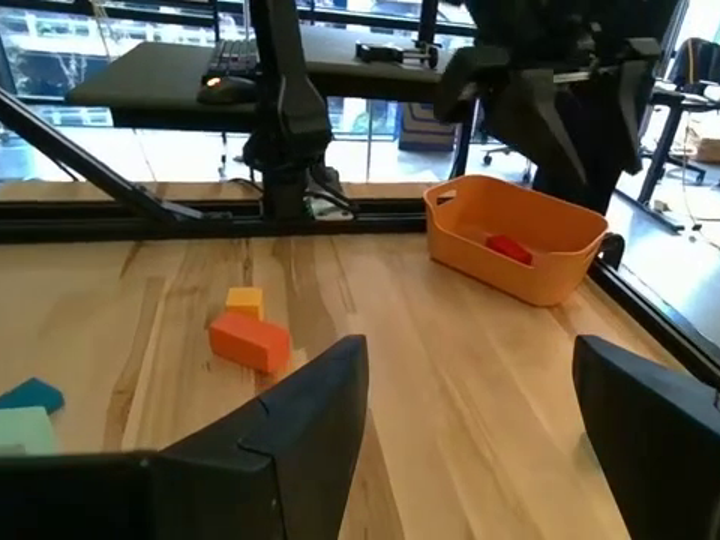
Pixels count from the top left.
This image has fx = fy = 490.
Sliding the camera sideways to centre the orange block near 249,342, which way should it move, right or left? left
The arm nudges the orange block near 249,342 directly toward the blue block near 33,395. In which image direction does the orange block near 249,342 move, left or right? left
